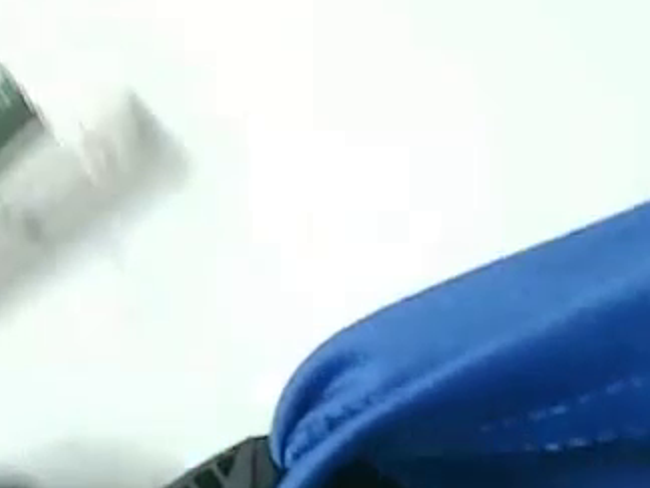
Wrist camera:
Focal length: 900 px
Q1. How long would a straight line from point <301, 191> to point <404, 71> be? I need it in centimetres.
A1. 10.6 cm

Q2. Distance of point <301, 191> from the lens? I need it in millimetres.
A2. 582 mm

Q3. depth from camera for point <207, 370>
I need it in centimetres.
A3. 67.6 cm

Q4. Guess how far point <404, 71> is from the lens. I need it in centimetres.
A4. 52.3 cm

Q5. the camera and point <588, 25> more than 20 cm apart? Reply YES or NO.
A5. YES

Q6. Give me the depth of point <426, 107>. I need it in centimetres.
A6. 52.6 cm

